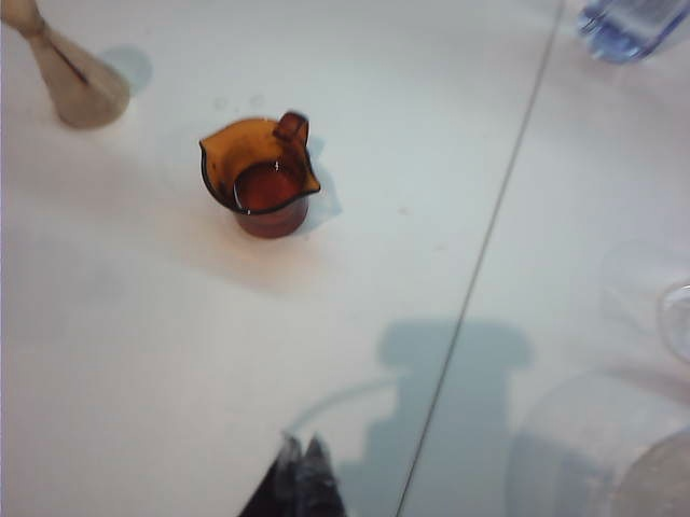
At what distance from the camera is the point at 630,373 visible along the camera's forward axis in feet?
0.998

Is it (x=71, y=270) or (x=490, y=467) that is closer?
(x=490, y=467)

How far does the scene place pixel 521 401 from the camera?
298 mm

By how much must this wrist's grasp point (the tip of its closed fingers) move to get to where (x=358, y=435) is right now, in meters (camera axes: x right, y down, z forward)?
(0.013, 0.068, 0.194)

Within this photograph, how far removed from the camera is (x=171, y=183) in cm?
33.0

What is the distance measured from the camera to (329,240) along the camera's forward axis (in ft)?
1.057

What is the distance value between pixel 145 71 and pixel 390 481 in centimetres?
32.1

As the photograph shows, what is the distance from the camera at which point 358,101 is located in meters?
0.353

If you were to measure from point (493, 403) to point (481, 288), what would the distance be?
7.1cm

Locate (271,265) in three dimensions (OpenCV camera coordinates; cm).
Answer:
(-5.2, 0.6, 31.7)

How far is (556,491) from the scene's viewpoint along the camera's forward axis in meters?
0.284

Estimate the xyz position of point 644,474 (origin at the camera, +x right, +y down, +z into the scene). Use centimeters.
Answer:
(16.6, 12.3, 27.8)

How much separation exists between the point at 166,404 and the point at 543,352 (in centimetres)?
23.1

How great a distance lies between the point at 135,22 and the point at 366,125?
0.623 feet

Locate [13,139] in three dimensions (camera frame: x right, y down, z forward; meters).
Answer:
(-0.231, -0.080, 0.336)

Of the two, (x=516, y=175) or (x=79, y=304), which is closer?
(x=79, y=304)

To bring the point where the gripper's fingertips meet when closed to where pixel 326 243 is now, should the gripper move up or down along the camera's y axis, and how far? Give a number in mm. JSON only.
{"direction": "up", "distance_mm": 46}

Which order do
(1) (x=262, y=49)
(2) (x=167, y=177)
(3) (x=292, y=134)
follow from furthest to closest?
(1) (x=262, y=49) → (2) (x=167, y=177) → (3) (x=292, y=134)

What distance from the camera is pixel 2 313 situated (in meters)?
0.304

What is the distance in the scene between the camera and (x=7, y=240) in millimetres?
316

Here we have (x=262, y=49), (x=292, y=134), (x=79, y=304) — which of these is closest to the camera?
(x=292, y=134)

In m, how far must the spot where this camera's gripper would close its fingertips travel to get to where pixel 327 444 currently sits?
0.206

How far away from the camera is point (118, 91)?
0.338 m

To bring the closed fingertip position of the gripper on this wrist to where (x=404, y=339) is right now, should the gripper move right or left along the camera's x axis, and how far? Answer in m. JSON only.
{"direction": "right", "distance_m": 0.042}

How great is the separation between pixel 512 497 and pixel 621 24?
0.321 metres

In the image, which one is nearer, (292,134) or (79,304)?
(292,134)

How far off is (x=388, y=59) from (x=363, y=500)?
29.7 cm
